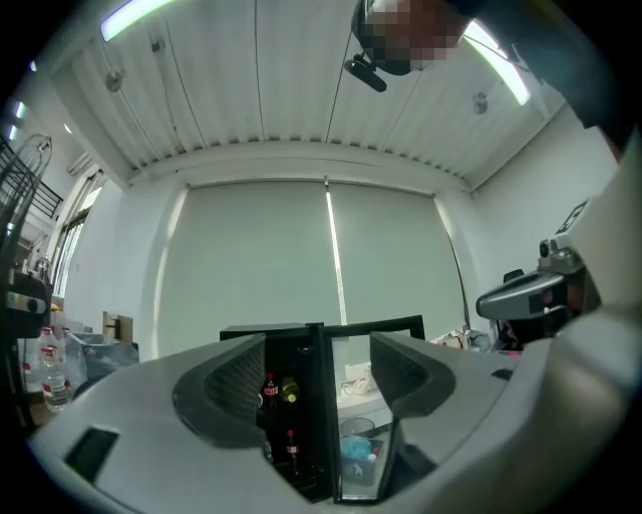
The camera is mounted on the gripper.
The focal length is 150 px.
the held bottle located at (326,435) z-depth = not in the image
front-most of pixel (211,183), the yellowish bottle = the yellowish bottle
the soda bottle located at (270,388)/pixel (413,239) closer to camera = the soda bottle located at (270,388)
pixel (187,200) camera distance = 152 centimeters
camera range to pixel (434,315) = 144 centimeters
